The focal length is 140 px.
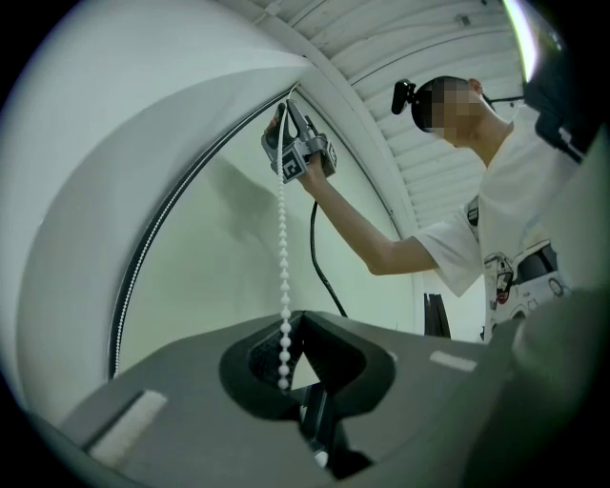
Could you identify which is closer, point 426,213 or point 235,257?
point 235,257

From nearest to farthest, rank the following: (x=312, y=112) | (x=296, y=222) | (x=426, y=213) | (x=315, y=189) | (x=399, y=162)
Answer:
1. (x=315, y=189)
2. (x=296, y=222)
3. (x=312, y=112)
4. (x=399, y=162)
5. (x=426, y=213)

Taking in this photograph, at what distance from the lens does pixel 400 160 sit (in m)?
1.311

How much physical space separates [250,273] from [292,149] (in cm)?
26.6

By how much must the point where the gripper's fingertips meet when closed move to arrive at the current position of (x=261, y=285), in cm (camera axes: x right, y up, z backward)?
(-10.2, -4.5, -20.1)

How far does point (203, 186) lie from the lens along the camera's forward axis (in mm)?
263

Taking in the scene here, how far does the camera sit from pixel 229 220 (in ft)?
0.960

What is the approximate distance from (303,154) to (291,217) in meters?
0.199

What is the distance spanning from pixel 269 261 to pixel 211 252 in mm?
134

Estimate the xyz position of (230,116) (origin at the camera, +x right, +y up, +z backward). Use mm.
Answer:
(-230, 396, -340)

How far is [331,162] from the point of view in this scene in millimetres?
310

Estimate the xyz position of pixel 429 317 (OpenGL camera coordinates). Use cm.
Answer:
(226.6, -136.6, -192.5)

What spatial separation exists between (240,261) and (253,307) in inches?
4.02

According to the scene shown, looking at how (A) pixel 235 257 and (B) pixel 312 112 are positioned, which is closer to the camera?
(A) pixel 235 257

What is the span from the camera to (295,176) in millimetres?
270

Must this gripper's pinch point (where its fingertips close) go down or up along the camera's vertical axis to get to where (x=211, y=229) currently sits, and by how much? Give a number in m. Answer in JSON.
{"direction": "up", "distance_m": 0.079}

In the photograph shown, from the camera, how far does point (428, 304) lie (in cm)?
204.3

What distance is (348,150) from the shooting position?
110.0 centimetres

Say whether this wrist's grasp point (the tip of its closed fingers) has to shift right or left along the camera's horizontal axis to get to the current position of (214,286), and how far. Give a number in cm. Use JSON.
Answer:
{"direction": "left", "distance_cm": 17.5}

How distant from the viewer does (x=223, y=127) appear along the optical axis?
0.321 metres

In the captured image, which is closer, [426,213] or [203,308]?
[203,308]

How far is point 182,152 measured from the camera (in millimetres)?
235

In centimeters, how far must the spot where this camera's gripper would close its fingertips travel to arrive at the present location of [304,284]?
29.9

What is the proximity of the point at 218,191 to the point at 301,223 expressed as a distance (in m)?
0.254

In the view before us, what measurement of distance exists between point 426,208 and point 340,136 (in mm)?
1775

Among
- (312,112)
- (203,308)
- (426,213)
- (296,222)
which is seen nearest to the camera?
(203,308)

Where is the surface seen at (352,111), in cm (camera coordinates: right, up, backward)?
(38.3, 102.2, -86.9)
